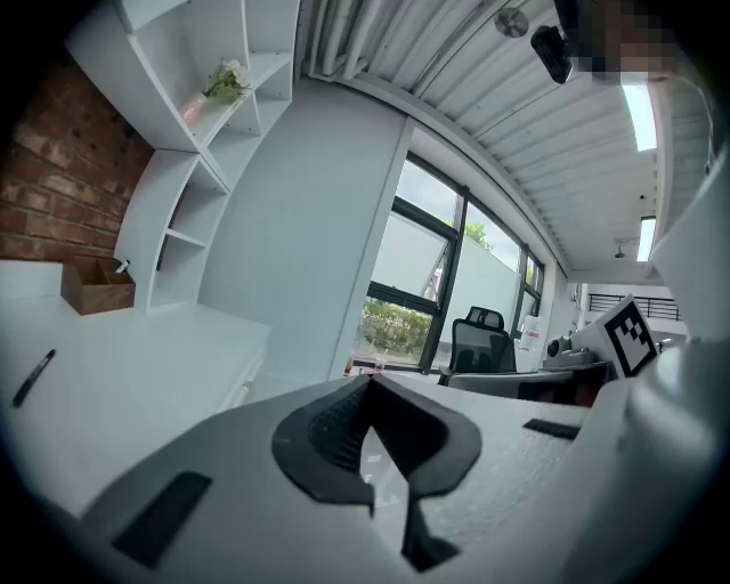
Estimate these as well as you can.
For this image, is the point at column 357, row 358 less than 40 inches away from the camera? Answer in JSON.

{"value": false}

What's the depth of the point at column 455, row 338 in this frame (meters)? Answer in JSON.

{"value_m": 1.389}

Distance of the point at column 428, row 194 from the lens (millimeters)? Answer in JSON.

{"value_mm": 1789}

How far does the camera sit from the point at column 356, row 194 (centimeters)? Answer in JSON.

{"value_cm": 111.7}

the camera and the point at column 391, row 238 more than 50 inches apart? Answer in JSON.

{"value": true}

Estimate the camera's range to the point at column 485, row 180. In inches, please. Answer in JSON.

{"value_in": 65.1}

